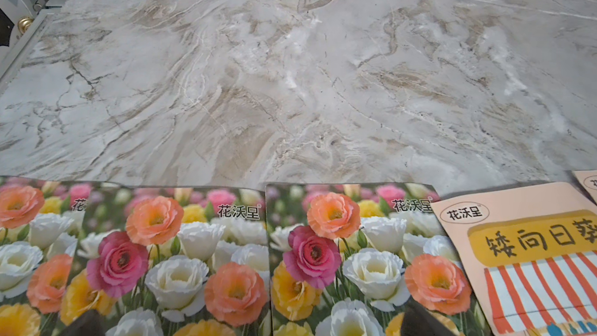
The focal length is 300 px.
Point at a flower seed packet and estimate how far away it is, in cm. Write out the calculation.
Pixel: (363, 255)
Opposite edges: (271, 298), (471, 288)
Apparent size = √((471 − 271)² + (298 − 288)²) = 200 px
Real size ≈ 11.0 cm
Depth = focal length × real size ÷ apparent size = 300 × 11.0 ÷ 200 = 16.5 cm
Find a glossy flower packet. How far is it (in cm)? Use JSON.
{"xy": [39, 251], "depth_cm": 17.9}
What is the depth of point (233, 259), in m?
0.173
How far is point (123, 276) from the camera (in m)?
0.168
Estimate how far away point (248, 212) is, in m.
0.192
